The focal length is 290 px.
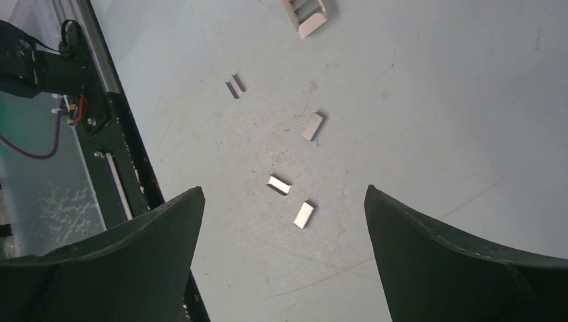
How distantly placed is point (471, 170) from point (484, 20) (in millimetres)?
115

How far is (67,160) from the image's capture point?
0.538 m

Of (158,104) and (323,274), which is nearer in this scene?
(323,274)

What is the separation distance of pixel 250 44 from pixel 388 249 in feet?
0.919

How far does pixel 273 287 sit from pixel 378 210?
0.765 feet

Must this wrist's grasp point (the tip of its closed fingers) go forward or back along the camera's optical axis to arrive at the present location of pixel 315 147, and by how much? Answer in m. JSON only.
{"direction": "forward", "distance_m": 0.140}

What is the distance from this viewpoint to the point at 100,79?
0.468 m

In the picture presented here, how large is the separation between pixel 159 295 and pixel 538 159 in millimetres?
252

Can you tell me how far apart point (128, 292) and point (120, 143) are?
43.9cm

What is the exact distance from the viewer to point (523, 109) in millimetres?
207

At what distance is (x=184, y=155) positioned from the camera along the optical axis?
0.384m

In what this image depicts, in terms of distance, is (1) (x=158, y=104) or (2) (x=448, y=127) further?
(1) (x=158, y=104)

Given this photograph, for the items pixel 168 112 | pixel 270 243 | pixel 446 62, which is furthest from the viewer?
pixel 168 112

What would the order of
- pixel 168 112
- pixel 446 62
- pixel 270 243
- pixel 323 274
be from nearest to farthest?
pixel 446 62, pixel 323 274, pixel 270 243, pixel 168 112

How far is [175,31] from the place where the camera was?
0.385 meters

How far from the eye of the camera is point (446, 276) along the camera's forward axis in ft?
0.242

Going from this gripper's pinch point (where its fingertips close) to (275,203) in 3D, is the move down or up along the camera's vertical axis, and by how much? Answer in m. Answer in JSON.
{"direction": "down", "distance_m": 0.029}

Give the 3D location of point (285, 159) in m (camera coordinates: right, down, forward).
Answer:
(-0.002, -0.001, 0.308)

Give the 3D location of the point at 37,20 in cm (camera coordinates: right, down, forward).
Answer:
(-50.6, -28.5, 58.1)

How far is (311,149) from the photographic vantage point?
0.958 feet

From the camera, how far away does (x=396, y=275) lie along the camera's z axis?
10.7 centimetres

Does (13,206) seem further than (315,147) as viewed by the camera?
Yes

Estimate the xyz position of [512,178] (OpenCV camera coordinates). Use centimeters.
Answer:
(16.8, 1.3, 21.2)

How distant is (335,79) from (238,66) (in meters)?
0.121

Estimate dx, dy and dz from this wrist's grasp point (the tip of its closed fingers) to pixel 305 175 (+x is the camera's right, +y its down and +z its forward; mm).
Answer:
(21, -2, 147)

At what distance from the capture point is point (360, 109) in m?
0.266

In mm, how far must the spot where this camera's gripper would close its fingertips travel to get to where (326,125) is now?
149
